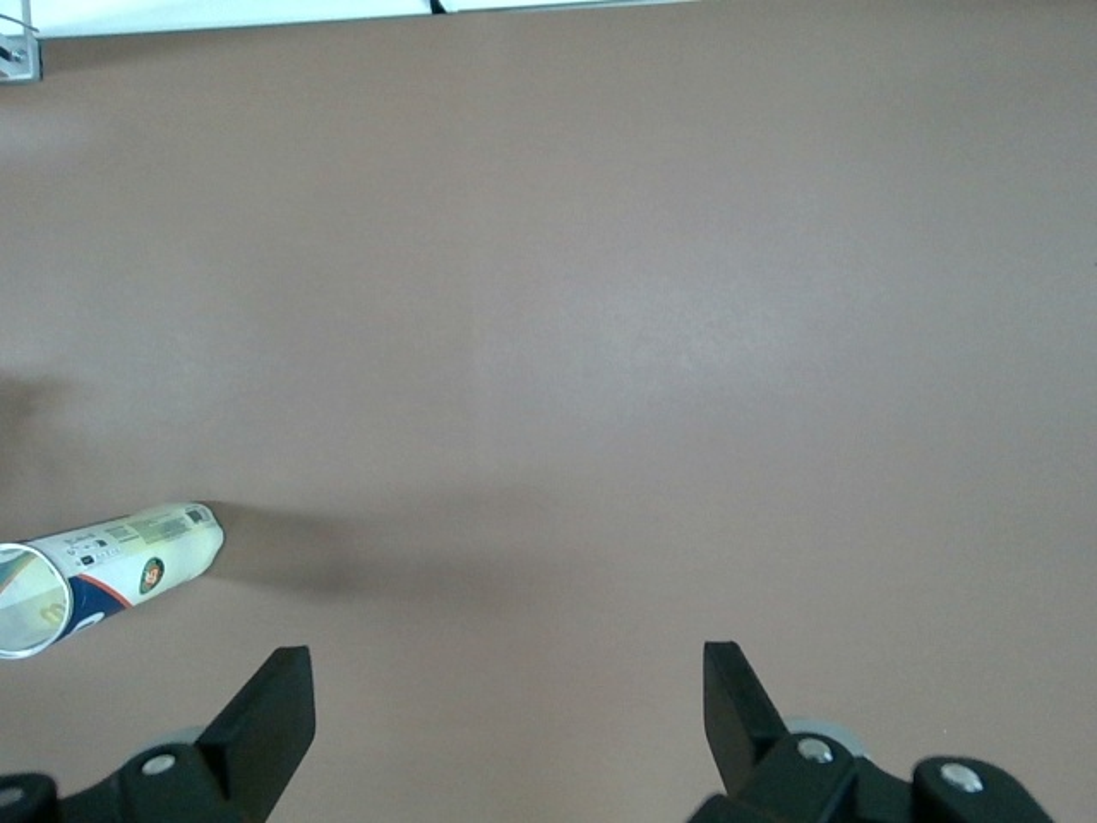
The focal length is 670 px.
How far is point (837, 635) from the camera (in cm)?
62.4
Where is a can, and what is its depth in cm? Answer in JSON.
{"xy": [74, 578], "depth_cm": 43.7}
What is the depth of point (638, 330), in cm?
61.9
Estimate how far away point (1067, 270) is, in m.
0.601
